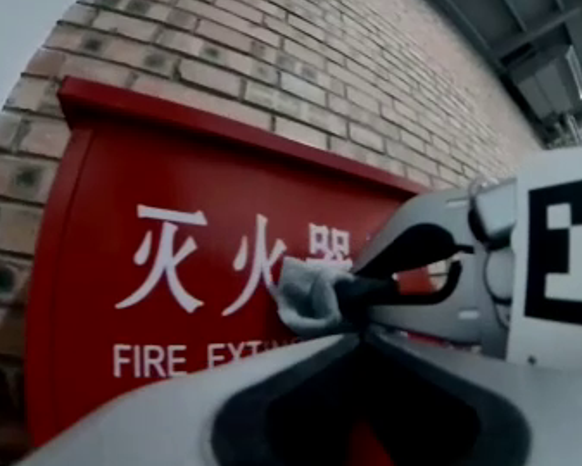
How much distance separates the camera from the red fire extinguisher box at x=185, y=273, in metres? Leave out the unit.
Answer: 0.156
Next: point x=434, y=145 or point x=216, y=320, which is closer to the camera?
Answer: point x=216, y=320
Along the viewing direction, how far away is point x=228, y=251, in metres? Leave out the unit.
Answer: 0.171
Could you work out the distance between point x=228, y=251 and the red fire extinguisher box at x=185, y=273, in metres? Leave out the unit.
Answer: 0.030
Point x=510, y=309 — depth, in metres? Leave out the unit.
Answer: 0.090
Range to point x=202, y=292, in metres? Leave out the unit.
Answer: 0.158
